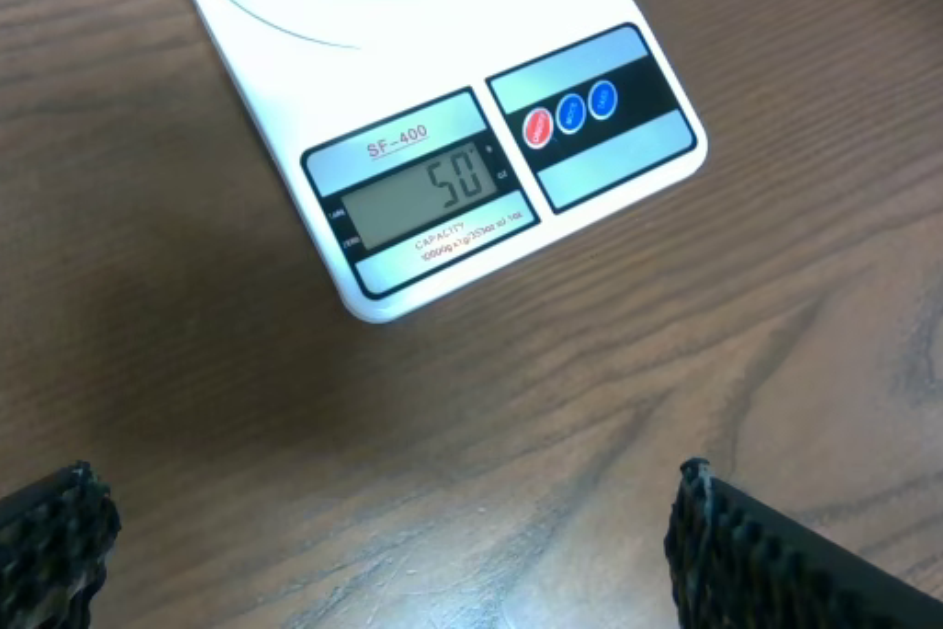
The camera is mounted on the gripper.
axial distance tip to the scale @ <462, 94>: 15 centimeters
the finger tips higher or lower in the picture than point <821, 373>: lower
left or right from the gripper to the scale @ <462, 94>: right
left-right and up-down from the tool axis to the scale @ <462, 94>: 2 centimeters right, 4 centimeters up
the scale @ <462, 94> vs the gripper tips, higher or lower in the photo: higher
